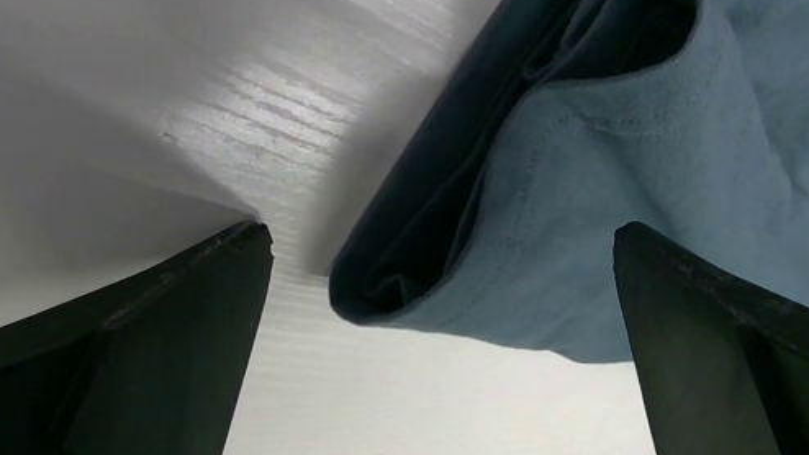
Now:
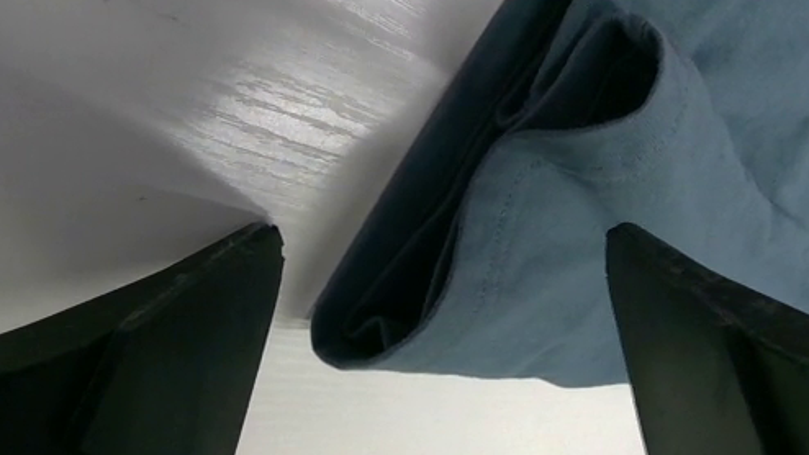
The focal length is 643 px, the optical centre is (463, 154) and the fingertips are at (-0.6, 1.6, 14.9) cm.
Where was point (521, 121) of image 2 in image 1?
[551, 73]
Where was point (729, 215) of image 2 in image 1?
[752, 187]
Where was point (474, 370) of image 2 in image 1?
[492, 335]
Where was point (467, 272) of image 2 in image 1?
[492, 227]
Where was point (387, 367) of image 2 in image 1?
[406, 323]
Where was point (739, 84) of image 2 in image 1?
[767, 50]
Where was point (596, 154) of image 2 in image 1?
[629, 105]
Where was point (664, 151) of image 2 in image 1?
[696, 105]
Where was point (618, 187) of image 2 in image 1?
[647, 143]
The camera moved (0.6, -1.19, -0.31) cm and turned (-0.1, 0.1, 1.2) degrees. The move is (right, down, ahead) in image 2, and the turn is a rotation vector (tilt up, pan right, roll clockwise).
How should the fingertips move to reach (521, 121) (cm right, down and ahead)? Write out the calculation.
Same point in image 1: (551, 73)
Lens distortion: small
With the camera's turn undone = (551, 73) rotated by (0.1, -0.1, -1.2) degrees = (548, 70)
Parallax in y = 70 - 121 = -51 px
Pixels from centre = 70 - 154 = -84 px
Depth = (focal length × move down - pixels from centre × move ahead) / parallax = (643 × (-1.19) - (-84) × (-0.31)) / (-51) = (-765.17 - 26.04) / (-51) = -791.21 / (-51) = 15.5 cm
Right of the camera = (x - centre x) × depth / focal length = (521 - 463) × 15.5 / 643 = 1.4 cm
Down from the camera = (y - centre y) × depth / focal length = (121 - 154) × 15.5 / 643 = -0.8 cm
Offset = (right, down, depth) - fingertips = (1.4, -0.8, 15.5) - (-0.6, 1.6, 14.9) = (2.0, -2.4, 0.6) cm
Between the fingers? no
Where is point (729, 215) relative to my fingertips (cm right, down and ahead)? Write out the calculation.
Same point in image 1: (752, 187)
Lens distortion: small
With the camera's turn undone = (752, 187) rotated by (0.1, -0.1, -1.2) degrees = (751, 180)
Parallax in y = 180 - 215 = -35 px
Pixels from centre = 180 - 154 = 26 px
Depth = (focal length × move down - pixels from centre × move ahead) / parallax = (643 × (-1.19) - 26 × (-0.31)) / (-35) = (-765.17 - (-8.06)) / (-35) = -757.11 / (-35) = 21.6 cm
Right of the camera = (x - centre x) × depth / focal length = (729 - 463) × 21.6 / 643 = 8.9 cm
Down from the camera = (y - centre y) × depth / focal length = (215 - 154) × 21.6 / 643 = 2.0 cm
Offset = (right, down, depth) - fingertips = (8.9, 2.0, 21.6) - (-0.6, 1.6, 14.9) = (9.5, 0.4, 6.7) cm
Between the fingers? no
